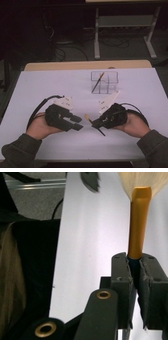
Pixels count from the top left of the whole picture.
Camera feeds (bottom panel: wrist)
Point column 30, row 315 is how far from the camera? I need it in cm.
32.9 centimetres or so.
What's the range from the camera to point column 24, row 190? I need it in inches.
It's about 45.9 inches away.
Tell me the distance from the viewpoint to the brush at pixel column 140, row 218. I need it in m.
I'd estimate 0.080 metres.
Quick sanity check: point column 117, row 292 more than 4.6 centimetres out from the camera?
yes
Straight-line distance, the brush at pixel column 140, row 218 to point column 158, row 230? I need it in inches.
Just about 6.5 inches.
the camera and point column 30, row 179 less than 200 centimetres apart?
yes
